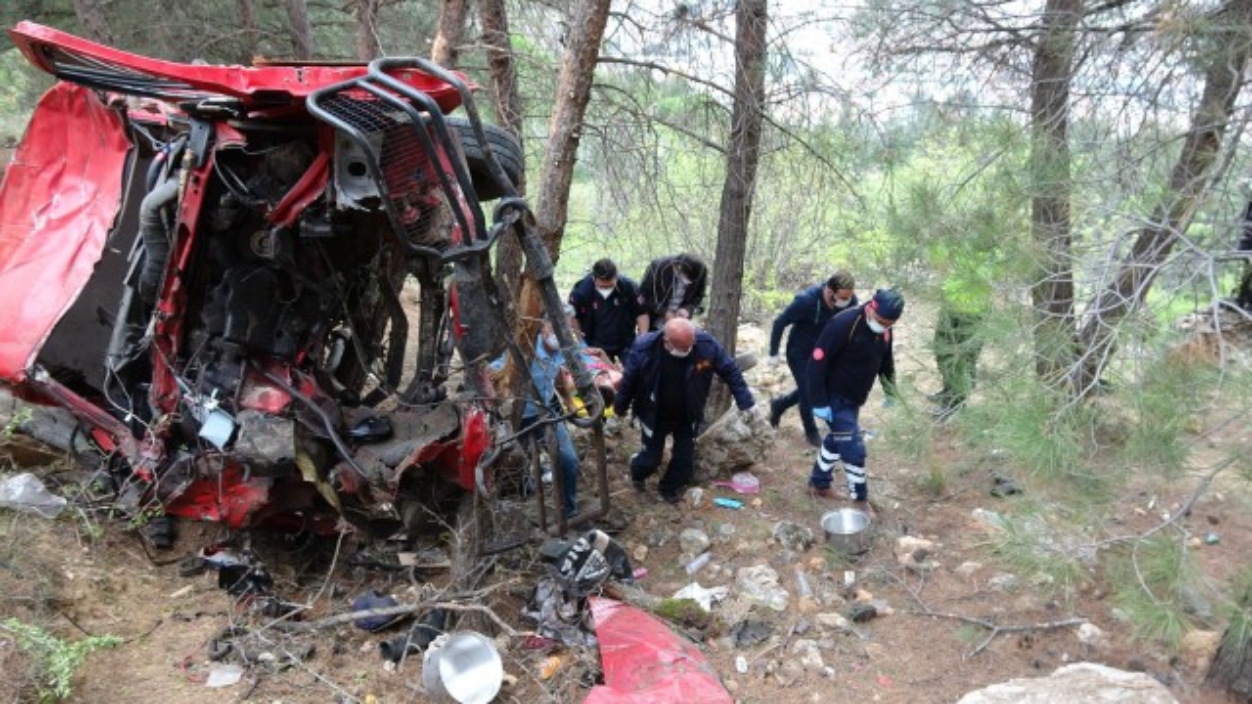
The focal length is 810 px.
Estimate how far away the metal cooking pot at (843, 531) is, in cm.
493.4
